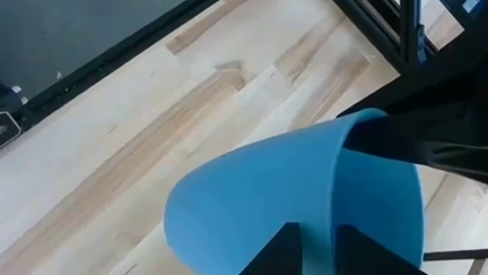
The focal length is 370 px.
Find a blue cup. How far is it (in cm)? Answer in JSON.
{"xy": [295, 179], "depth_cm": 11.5}
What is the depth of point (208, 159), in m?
0.388
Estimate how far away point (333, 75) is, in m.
0.485
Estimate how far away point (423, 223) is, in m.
0.157
